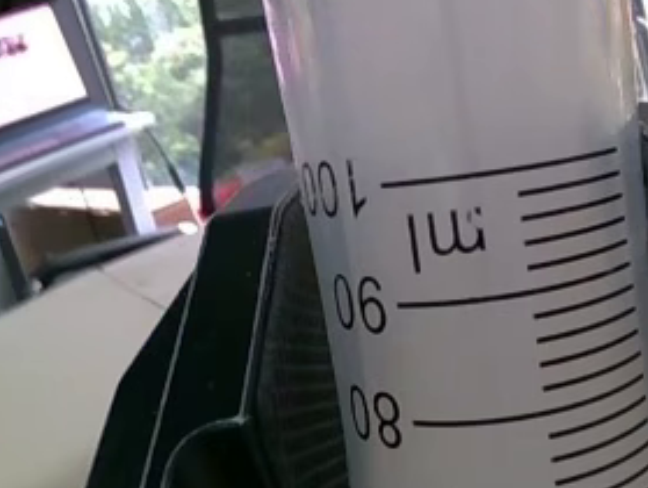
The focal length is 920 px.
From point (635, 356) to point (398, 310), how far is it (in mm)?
23

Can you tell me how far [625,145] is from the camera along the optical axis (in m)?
0.082

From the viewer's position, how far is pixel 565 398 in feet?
0.272

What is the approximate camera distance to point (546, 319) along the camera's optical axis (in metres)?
0.081

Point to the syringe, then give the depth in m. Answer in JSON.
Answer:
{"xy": [472, 252], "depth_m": 0.080}

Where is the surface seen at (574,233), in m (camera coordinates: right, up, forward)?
(0.022, 0.001, 0.080)

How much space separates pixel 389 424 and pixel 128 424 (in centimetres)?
2.7

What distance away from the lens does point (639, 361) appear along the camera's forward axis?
0.280ft

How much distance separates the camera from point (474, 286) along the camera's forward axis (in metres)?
0.080

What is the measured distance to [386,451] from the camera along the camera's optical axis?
0.286ft

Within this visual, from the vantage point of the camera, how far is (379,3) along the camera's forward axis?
0.257 ft

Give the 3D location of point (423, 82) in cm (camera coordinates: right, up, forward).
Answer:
(0.9, 1.4, 7.8)

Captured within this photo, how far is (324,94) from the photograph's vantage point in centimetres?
8.3
